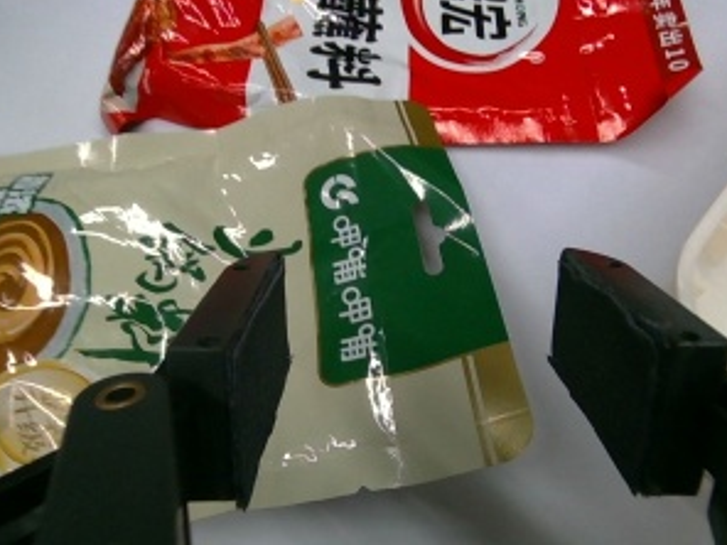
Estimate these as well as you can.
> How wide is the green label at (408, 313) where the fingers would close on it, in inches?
about 1.9 in
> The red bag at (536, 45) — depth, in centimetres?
about 20.4 cm
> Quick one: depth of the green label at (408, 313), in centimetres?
about 14.0 cm
